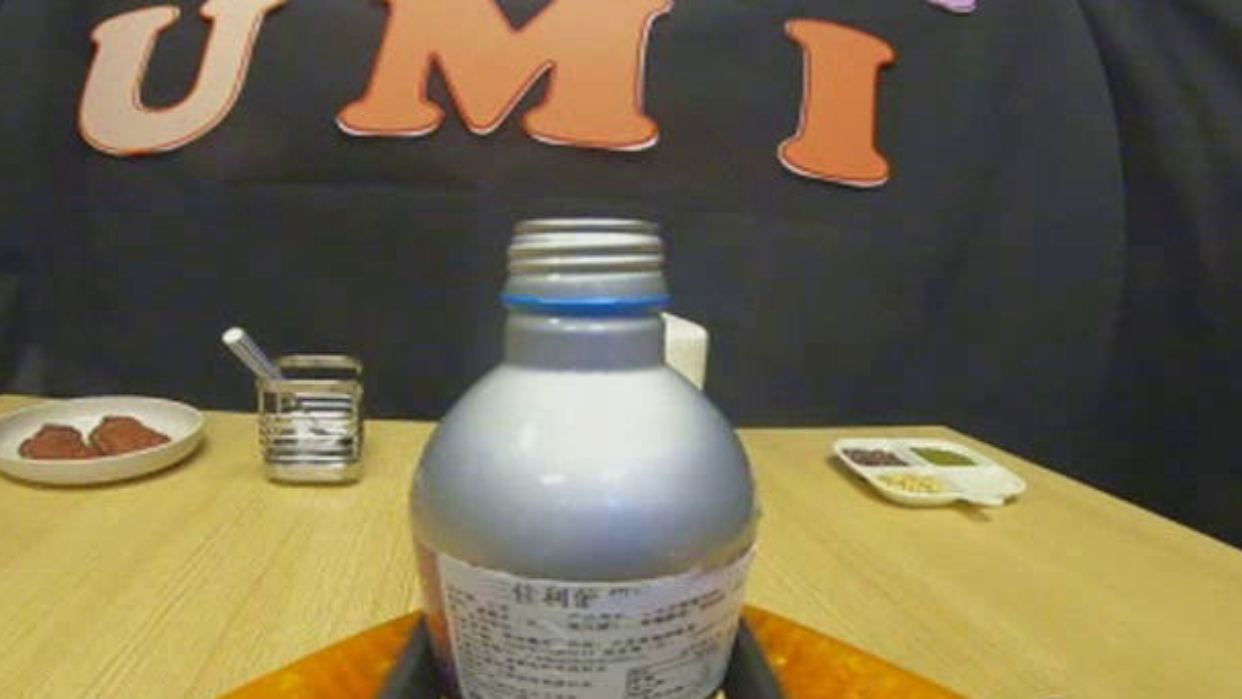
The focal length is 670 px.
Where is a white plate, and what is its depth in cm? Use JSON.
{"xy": [90, 438], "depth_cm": 48.3}
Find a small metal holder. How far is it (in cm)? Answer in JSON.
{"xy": [309, 417], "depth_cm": 48.1}
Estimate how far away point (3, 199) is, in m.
0.694
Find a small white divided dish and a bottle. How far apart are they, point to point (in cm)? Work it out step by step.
Small white divided dish: pixel (928, 469), depth ≈ 56.1 cm
Bottle: pixel (585, 522), depth ≈ 9.7 cm
Difference in the image plane ≈ 35.1 cm
Depth difference = 56.1 - 9.7 = 46.4 cm
Straight-line distance = sqrt(difference in the image plane^2 + depth difference^2) = sqrt(35.1^2 + 46.4^2) = 58.2 cm
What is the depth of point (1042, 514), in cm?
46.7
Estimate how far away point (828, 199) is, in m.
0.768
